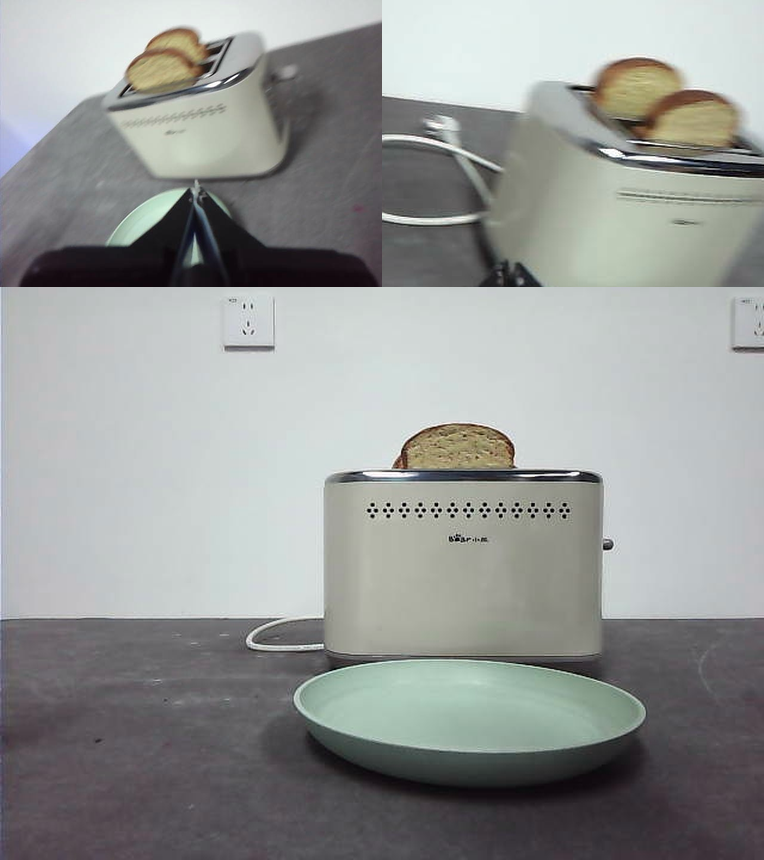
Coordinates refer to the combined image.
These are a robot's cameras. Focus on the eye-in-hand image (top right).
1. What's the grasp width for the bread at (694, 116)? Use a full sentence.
Width-wise, the bread at (694, 116) comes in at 4.9 centimetres.
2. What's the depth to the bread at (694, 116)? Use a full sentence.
The distance between the lens and the bread at (694, 116) is 45.7 centimetres.
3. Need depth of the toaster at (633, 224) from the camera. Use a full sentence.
The estimated depth of the toaster at (633, 224) from the camera is 45.4 centimetres.
